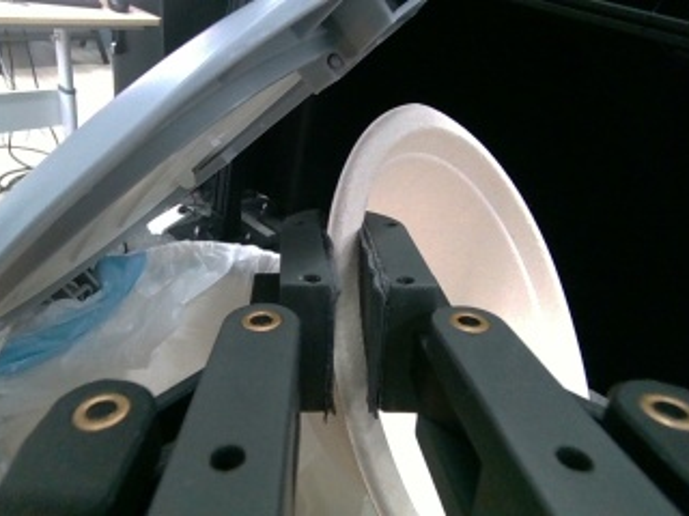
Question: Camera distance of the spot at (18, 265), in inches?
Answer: ~3.2in

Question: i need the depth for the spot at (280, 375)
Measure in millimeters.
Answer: ~63mm

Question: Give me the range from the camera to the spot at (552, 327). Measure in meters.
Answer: ~0.218m

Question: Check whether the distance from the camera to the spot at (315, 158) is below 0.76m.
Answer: No

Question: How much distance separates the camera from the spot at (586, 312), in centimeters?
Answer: ~108.0cm

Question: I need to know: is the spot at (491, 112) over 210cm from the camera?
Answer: No

